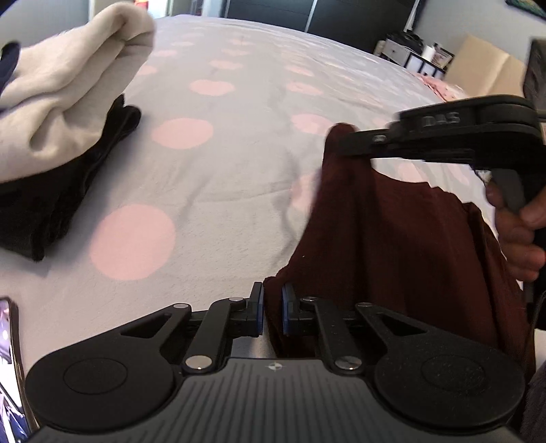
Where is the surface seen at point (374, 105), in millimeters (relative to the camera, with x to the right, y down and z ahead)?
(226, -280, 499)

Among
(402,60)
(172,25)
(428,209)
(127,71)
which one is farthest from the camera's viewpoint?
(402,60)

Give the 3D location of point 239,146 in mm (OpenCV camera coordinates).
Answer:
(-41, -92, 277)

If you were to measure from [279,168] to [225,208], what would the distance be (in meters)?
0.083

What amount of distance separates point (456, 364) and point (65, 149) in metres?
0.208

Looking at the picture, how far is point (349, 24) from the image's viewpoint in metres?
1.660

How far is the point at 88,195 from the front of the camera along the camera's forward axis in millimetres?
190

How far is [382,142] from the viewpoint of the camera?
0.419ft

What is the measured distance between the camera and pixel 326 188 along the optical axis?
231mm

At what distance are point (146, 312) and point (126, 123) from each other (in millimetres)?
207

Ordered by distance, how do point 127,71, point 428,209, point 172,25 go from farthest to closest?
point 172,25, point 428,209, point 127,71

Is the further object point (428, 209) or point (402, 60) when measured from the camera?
point (402, 60)

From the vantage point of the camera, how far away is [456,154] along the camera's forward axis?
105 mm

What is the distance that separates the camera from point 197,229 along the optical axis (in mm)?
200

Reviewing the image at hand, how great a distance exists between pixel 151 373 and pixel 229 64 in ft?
1.874

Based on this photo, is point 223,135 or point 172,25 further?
point 172,25

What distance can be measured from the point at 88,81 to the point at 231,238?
17.2cm

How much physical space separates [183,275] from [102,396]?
137 millimetres

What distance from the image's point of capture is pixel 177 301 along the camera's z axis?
16.2cm

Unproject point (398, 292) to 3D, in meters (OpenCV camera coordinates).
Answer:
(0.104, 0.054, 0.191)

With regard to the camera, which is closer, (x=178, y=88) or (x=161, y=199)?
(x=161, y=199)

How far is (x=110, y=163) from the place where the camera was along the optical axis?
0.715ft

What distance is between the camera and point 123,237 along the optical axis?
0.586 ft
